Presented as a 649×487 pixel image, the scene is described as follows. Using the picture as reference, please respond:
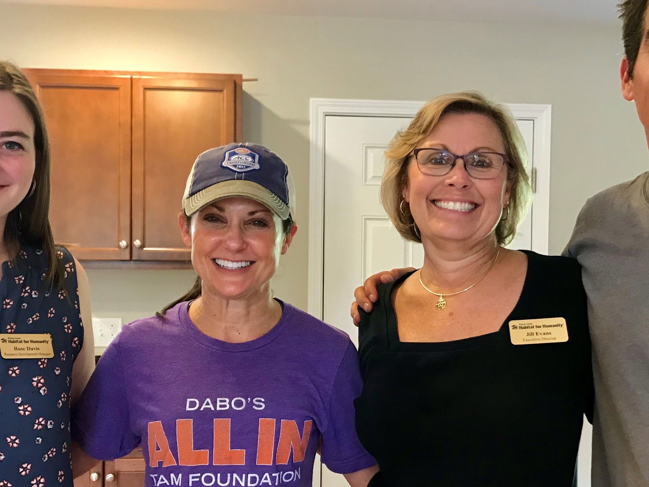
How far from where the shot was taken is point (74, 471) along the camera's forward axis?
5.18 feet

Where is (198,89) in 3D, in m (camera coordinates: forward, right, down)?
(3.12, -0.60, -0.74)

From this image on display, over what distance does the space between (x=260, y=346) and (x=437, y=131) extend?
62 cm

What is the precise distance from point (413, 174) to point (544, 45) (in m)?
2.38

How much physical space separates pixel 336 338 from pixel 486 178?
49cm

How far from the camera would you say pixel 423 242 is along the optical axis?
1.56m

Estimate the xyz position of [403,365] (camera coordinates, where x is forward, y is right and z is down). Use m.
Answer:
(1.38, 0.17, 0.25)

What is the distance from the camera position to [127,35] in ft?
11.0

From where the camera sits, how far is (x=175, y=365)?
1.42 m

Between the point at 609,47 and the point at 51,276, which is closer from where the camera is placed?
the point at 51,276

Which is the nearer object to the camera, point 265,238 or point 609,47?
point 265,238

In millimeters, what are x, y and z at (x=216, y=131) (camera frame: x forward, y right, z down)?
(3147, -520, -544)

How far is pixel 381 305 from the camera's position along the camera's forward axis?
5.01 ft

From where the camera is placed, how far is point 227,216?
1.43 metres

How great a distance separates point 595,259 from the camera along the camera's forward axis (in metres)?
1.41

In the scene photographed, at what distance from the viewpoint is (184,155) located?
3.12 meters

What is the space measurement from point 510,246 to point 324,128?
3.85 ft

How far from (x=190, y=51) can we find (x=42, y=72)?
71 centimetres

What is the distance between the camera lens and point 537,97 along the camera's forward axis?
11.4 ft

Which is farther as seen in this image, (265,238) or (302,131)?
(302,131)

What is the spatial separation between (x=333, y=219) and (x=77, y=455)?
208 centimetres
